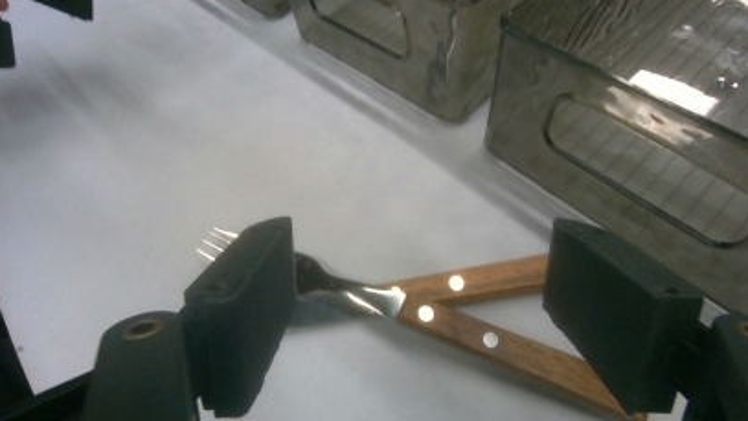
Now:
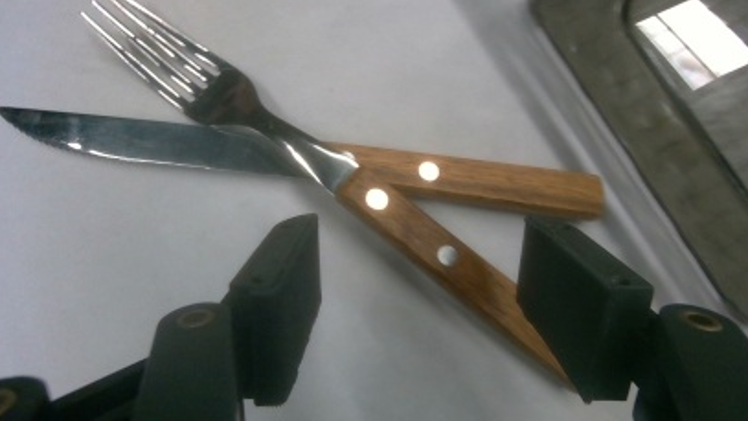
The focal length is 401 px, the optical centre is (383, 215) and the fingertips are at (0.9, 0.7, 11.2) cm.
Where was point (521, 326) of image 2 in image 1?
[568, 379]
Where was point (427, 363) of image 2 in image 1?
out of view
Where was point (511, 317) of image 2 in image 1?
[557, 373]
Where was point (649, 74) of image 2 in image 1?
[584, 172]
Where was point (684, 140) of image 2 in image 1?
[632, 205]
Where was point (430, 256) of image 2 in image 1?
[478, 343]
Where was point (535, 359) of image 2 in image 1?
[586, 402]
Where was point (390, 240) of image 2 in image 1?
[445, 341]
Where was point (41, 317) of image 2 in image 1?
out of view
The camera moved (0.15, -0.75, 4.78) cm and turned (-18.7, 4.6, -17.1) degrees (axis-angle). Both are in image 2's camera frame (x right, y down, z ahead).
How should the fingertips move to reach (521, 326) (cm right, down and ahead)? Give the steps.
Same point in image 1: (568, 379)
Lens distortion: small
Corrected for the turn = (568, 379) rotated by (18.7, -4.6, 17.1) degrees = (485, 275)
Parallax in y = 275 - 326 = -51 px
Pixels from centre = 275 - 215 = 60 px
Depth = (focal length * move down - pixels from centre * move ahead) / parallax = (401 * (-0.75) - 60 * 4.78) / (-51) = (-300.75 - 286.8) / (-51) = -587.55 / (-51) = 11.5 cm
Right of the camera = (x - centre x) * depth / focal length = (521 - 383) * 11.5 / 401 = 4.0 cm
Down from the camera = (y - centre y) * depth / focal length = (326 - 215) * 11.5 / 401 = 3.2 cm
Offset = (right, down, depth) - fingertips = (4.0, 3.2, 11.5) - (0.9, 0.7, 11.2) = (3.1, 2.5, 0.3) cm
Between the fingers? no
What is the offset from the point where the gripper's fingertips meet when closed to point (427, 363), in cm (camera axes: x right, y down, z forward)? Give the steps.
Same point in image 1: out of view, so can't triangulate
Depth: about 12.9 cm
Right of the camera = (x - centre x) * depth / focal length = (427 - 383) * 12.9 / 401 = 1.4 cm
Down from the camera = (y - centre y) * depth / focal length = (363 - 215) * 12.9 / 401 = 4.8 cm
Offset = (right, down, depth) - fingertips = (1.4, 4.8, 12.9) - (0.9, 0.7, 11.2) = (0.5, 4.1, 1.7) cm
Between the fingers? no
